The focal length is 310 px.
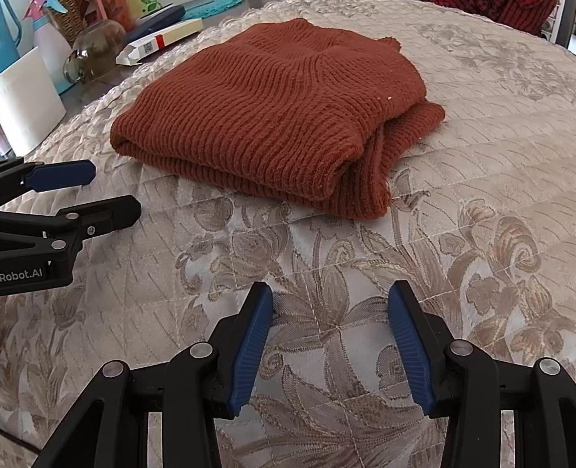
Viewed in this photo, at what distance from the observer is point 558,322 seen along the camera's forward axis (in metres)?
0.10

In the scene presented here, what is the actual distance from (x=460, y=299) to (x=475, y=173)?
0.08m

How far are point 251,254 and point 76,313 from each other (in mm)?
104

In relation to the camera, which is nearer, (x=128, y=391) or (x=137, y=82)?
(x=128, y=391)

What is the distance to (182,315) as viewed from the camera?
13.3 cm

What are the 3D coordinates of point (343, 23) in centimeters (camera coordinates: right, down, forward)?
(6.4, -27.1, 32.8)

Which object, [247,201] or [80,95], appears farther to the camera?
[80,95]

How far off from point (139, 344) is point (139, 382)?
55mm

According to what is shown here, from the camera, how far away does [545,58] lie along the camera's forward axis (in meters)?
0.25

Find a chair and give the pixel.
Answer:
(570, 2)

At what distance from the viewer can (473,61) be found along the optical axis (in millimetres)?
241

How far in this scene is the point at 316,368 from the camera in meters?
0.11

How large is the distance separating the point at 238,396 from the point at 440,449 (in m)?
0.08

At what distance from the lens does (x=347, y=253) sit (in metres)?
0.14

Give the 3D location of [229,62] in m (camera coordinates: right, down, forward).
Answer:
(-0.040, -0.107, 0.172)

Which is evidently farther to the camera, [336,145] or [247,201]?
[247,201]

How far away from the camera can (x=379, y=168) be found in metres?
0.15

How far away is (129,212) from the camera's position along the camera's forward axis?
0.532 ft
